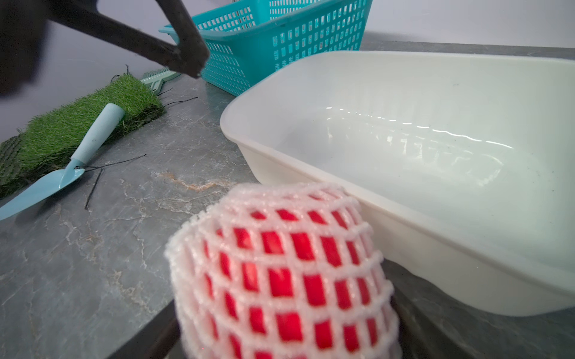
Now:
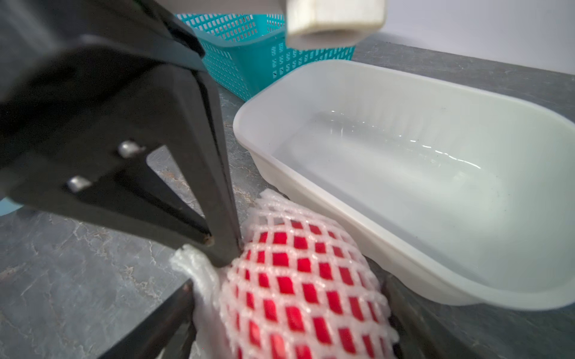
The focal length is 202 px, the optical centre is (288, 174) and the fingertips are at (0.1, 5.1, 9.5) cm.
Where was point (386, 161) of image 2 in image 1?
[397, 151]
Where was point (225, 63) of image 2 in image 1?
[225, 61]
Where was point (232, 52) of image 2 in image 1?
[233, 44]
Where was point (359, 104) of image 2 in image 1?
[360, 96]
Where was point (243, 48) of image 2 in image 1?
[243, 36]
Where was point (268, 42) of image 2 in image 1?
[268, 29]
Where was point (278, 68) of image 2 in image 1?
[280, 61]
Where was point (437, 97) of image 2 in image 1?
[447, 72]
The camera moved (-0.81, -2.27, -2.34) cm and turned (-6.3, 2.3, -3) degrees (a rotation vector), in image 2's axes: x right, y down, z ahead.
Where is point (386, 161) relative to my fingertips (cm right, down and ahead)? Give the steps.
Same point in image 1: (397, 151)
Lens distortion: small
Without the rotation = (397, 151) rotated by (6.3, -2.3, 3) degrees = (390, 134)
Parallax in y = 134 - 161 = -27 px
Pixels from centre = 134 - 174 = -40 px
Depth = (focal length · move down - pixels from centre · move ahead) / parallax = (202 · (-2.27) - (-40) · (-2.34)) / (-27) = (-458.54 - 93.6) / (-27) = -552.14 / (-27) = 20.4 cm
Right of the camera = (x - centre x) · depth / focal length = (386 - 288) · 20.4 / 202 = 9.9 cm
Down from the camera = (y - centre y) · depth / focal length = (161 - 174) · 20.4 / 202 = -1.3 cm
From the fingertips = (right, down, depth) - fingertips = (9.9, -1.3, 20.4) - (0.1, 5.1, 9.5) = (9.8, -6.4, 10.9) cm
Is that point where the fingertips would close? no
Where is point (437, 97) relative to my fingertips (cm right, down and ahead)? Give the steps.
Same point in image 1: (447, 72)
Lens distortion: small
Without the rotation = (447, 72) rotated by (6.3, -2.3, 3) degrees = (449, 55)
Parallax in y = 55 - 97 = -42 px
Pixels from centre = 55 - 174 = -119 px
Depth = (focal length · move down - pixels from centre · move ahead) / parallax = (202 · (-2.27) - (-119) · (-2.34)) / (-42) = (-458.54 - 278.46) / (-42) = -737 / (-42) = 17.5 cm
Right of the camera ≈ 12.9 cm
Down from the camera ≈ -6.2 cm
From the fingertips = (right, down, depth) - fingertips = (12.9, -6.2, 17.5) - (0.1, 5.1, 9.5) = (12.8, -11.3, 8.0) cm
Is that point where the fingertips would close? no
